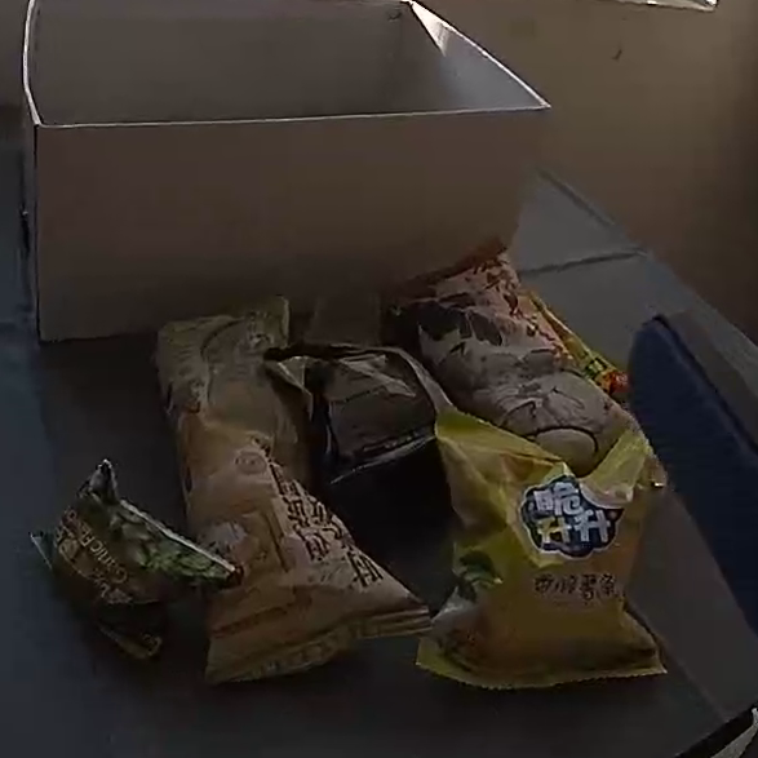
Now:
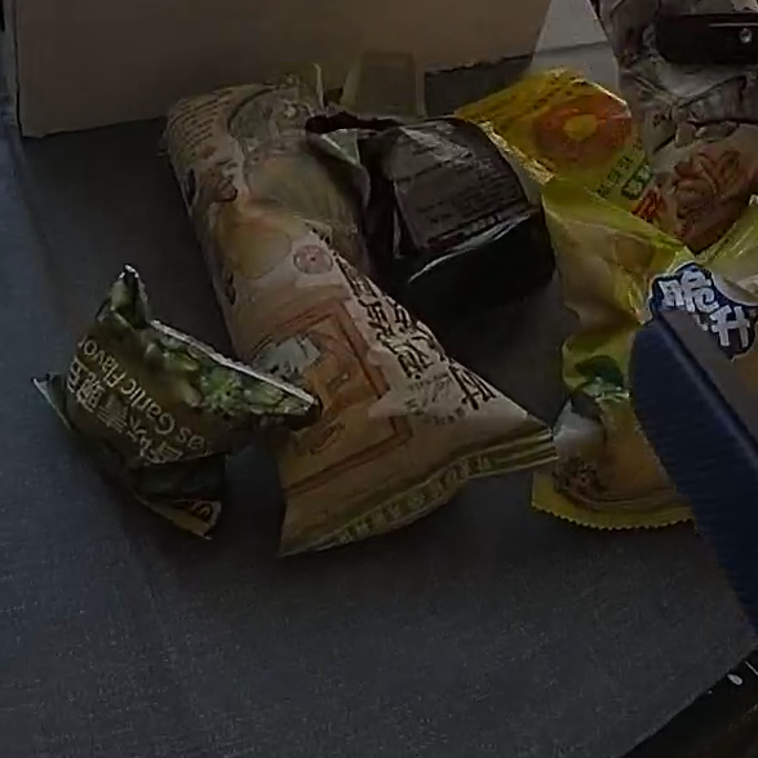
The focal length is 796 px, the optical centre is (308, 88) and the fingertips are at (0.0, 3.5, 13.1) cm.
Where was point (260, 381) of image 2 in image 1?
[195, 552]
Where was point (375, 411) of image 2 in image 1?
[283, 581]
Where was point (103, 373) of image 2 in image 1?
[79, 535]
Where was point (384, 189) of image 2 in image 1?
[322, 408]
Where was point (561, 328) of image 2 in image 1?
[454, 527]
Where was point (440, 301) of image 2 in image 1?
[360, 499]
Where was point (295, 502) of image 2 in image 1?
[217, 643]
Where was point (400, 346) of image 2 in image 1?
[310, 535]
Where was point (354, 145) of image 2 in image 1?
[302, 372]
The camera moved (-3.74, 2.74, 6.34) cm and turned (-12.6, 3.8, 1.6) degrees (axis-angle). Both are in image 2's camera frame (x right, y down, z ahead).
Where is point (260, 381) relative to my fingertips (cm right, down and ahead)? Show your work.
Same point in image 1: (195, 552)
Lens distortion: too large to triangulate
Estimated depth: about 19.3 cm
Right of the camera: about -1.2 cm
Down from the camera: about 7.5 cm
Offset = (right, down, depth) - fingertips = (-1.2, 7.5, 19.3) - (0.0, 3.5, 13.1) = (-1.2, 4.0, 6.2) cm
Between the fingers? no
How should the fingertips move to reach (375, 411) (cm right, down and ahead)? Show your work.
Same point in image 1: (283, 581)
Lens distortion: large, but it has little effect on this depth
Without the rotation = (283, 581) rotated by (12.6, -3.8, -1.6) degrees = (245, 367)
Parallax in x = 245 - 375 = -130 px
Pixels from centre = 245 - 308 = -63 px
Depth = (focal length * move right - pixels from centre * move ahead) / parallax = (796 * (-3.74) - (-63) * 6.34) / (-130) = (-2977.04 - (-399.42)) / (-130) = -2577.62 / (-130) = 19.8 cm
Right of the camera: about 1.8 cm
Down from the camera: about 8.5 cm
Offset = (right, down, depth) - fingertips = (1.8, 8.5, 19.8) - (0.0, 3.5, 13.1) = (1.8, 5.0, 6.7) cm
Between the fingers? no
